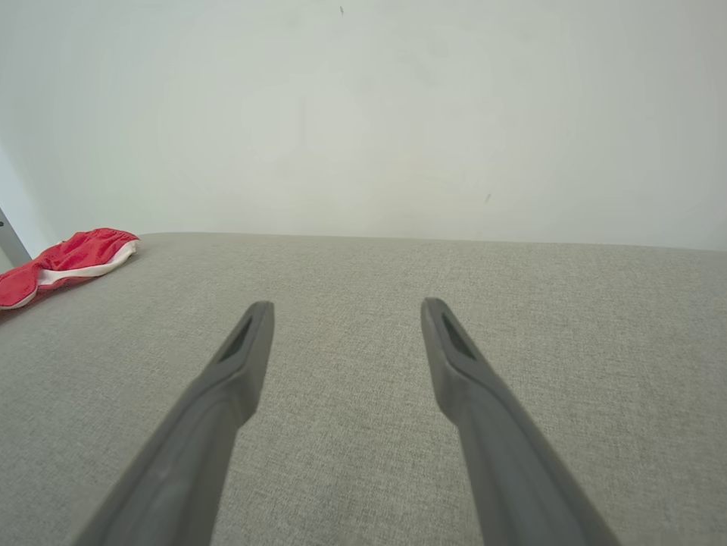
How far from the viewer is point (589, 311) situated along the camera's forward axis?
246 mm

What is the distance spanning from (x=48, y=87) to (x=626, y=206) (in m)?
1.037

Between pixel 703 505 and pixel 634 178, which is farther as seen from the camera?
pixel 634 178

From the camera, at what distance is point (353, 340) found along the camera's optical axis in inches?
9.75

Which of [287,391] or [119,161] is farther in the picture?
[119,161]

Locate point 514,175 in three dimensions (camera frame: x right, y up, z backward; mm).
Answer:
(198, 128, -498)

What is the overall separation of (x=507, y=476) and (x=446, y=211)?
0.516 meters

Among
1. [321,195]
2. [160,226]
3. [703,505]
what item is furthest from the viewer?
[160,226]

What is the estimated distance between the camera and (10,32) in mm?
714

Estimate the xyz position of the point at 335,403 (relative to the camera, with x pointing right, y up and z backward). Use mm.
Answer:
(-16, -73, -202)

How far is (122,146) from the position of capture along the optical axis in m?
0.734

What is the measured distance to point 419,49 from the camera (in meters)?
0.480

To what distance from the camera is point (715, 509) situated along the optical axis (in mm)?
131

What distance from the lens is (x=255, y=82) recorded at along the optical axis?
1.897ft

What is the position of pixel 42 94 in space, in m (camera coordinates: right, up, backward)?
(-0.658, 0.366, -0.754)

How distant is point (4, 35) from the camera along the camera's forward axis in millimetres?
722

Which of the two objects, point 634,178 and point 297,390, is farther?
point 634,178

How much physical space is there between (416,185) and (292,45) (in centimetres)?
25.9

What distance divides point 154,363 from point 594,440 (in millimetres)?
271

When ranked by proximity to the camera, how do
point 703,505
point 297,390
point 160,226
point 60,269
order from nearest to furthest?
point 703,505 → point 297,390 → point 60,269 → point 160,226

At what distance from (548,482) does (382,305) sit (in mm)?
224

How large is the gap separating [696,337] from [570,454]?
12.4 centimetres

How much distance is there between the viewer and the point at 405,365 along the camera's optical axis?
0.220 meters
